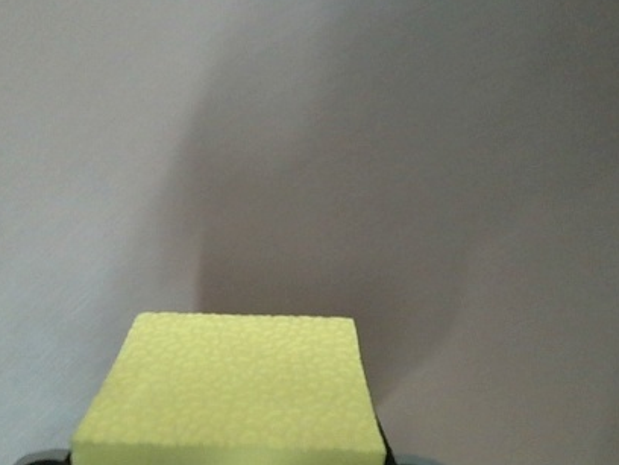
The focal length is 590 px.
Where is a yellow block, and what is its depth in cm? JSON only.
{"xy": [228, 447], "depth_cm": 11.5}
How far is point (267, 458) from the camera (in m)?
0.115
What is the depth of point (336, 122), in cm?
18.8
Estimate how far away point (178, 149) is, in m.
0.188
